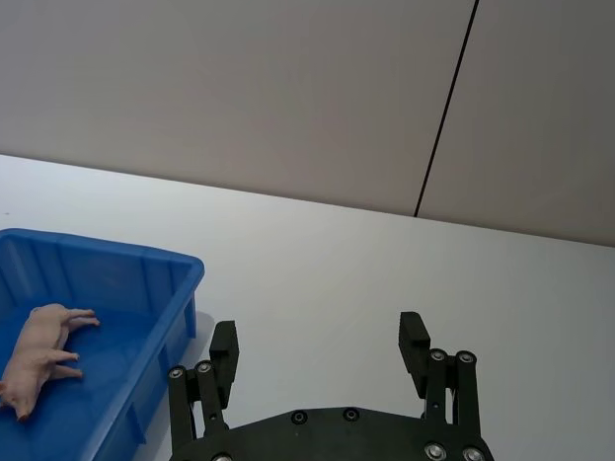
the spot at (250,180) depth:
568 mm
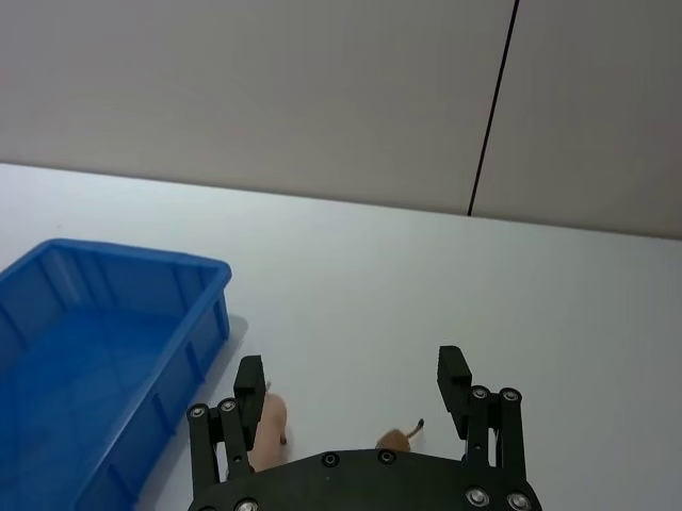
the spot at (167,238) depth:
504 mm
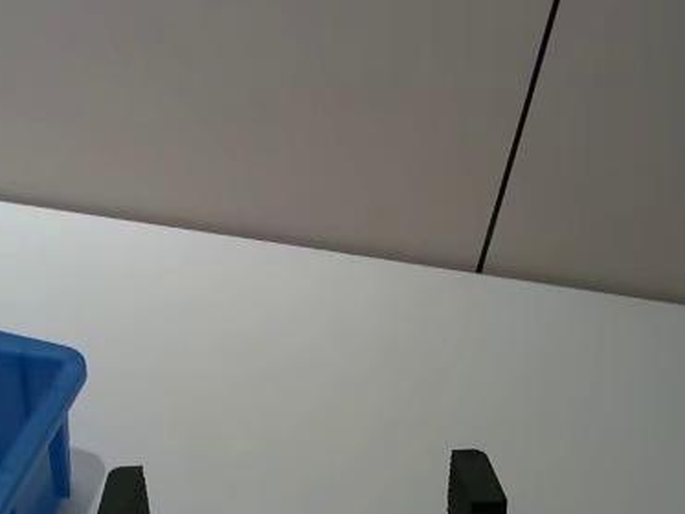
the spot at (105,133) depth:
533 mm
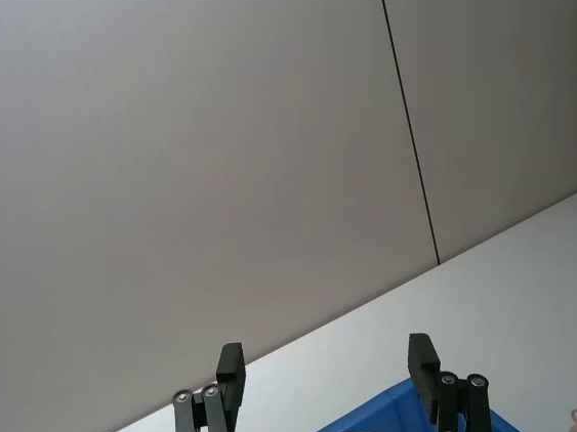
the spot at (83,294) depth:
488 mm
